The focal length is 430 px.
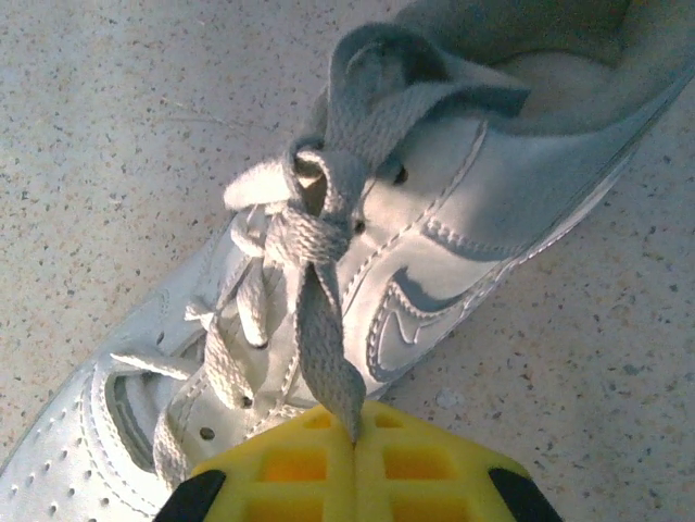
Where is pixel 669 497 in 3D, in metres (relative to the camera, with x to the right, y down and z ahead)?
(0.113, 0.082, 0.149)

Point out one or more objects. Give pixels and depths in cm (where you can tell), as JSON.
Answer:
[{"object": "knot", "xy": [307, 236], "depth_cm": 7.4}, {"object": "lace", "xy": [327, 338]}]

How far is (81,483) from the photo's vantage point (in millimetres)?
112

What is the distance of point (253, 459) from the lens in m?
0.067

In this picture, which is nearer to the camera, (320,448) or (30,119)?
(320,448)

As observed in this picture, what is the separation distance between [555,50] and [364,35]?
0.282 ft

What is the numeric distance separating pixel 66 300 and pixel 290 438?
182 mm

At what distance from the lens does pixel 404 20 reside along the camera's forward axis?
0.391ft

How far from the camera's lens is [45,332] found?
0.655 feet

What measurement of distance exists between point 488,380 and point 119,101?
242mm

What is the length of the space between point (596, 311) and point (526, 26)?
111 mm

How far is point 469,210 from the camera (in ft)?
0.287

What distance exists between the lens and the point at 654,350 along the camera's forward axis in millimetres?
164

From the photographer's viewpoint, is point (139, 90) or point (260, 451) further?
point (139, 90)

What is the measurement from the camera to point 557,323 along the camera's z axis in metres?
0.172

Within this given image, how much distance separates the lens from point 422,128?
8.2 cm

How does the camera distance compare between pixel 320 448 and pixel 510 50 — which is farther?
pixel 510 50

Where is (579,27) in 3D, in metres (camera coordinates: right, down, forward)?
(0.073, -0.075, 0.133)
